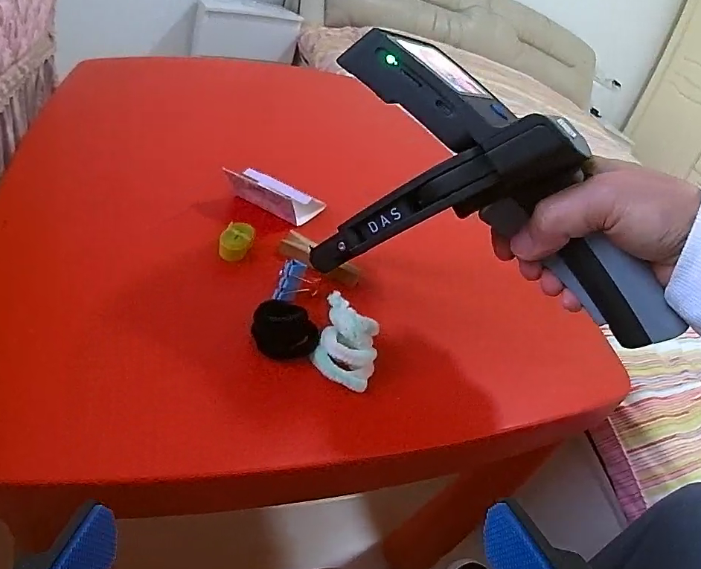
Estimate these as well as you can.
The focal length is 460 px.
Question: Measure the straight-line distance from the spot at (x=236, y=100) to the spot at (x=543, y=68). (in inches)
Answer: ~78 in

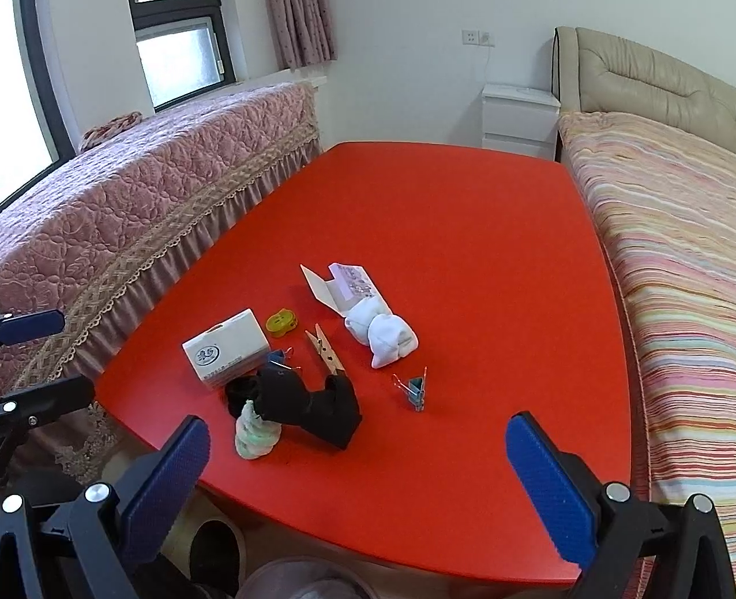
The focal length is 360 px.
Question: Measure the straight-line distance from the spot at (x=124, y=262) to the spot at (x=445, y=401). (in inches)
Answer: ~16 in

